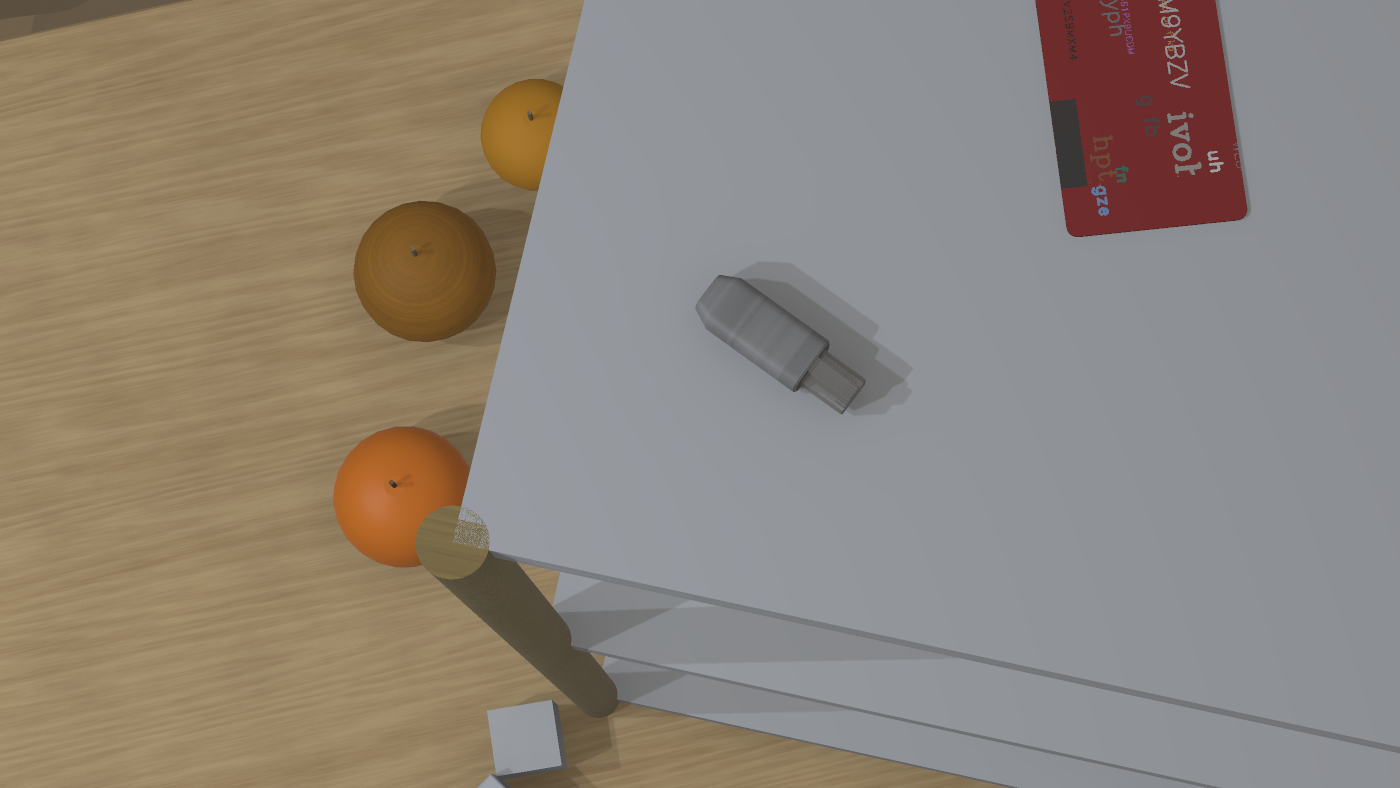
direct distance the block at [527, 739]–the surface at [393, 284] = 24 cm
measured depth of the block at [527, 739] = 120 cm
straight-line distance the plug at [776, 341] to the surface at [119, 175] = 72 cm
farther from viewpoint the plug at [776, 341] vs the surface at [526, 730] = the surface at [526, 730]
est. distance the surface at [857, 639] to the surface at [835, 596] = 27 cm
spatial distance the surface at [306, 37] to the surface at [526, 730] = 41 cm
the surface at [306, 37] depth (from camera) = 132 cm
